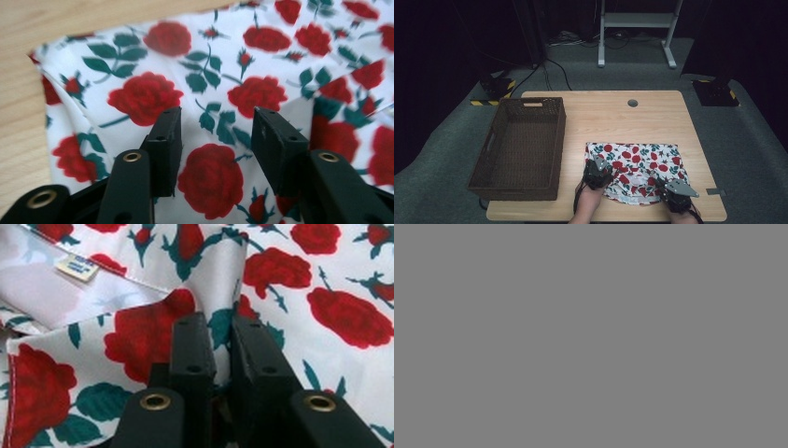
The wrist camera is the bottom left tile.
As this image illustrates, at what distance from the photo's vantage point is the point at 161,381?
84mm

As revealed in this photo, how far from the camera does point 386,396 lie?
0.463 ft

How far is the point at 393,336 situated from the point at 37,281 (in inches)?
6.04

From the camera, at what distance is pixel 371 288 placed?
0.18 m

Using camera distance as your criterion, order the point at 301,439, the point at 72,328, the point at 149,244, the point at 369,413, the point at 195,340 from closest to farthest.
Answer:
the point at 301,439 < the point at 195,340 < the point at 72,328 < the point at 369,413 < the point at 149,244

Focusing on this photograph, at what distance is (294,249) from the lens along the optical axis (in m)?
0.17

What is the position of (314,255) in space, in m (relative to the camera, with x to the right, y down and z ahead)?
(0.057, -0.039, 0.176)

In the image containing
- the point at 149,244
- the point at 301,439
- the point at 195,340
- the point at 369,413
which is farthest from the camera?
the point at 149,244

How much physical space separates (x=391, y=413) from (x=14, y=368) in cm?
13.0

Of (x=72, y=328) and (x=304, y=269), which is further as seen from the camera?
(x=304, y=269)

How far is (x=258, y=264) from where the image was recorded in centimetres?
16.5

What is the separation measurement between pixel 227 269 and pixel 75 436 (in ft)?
0.23

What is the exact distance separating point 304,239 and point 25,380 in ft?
0.46

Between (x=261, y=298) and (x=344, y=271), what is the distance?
0.173 ft

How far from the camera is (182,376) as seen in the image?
7.4cm

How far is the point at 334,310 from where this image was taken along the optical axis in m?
0.17

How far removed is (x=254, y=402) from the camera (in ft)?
0.25

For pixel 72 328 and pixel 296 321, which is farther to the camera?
pixel 296 321

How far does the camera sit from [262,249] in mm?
170

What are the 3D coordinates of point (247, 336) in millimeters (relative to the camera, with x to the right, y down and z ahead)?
(13, 0, 93)

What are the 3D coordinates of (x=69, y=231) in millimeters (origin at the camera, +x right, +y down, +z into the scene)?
(-58, -47, 160)

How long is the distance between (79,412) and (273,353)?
5.7 centimetres

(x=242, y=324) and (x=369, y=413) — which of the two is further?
(x=369, y=413)
